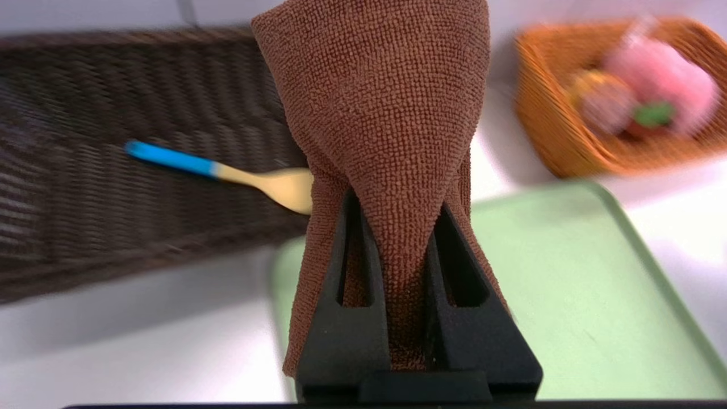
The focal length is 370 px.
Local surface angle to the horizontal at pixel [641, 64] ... 50 degrees
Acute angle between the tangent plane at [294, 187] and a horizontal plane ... 5 degrees
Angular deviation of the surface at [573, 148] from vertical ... 25 degrees
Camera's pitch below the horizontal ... 60 degrees
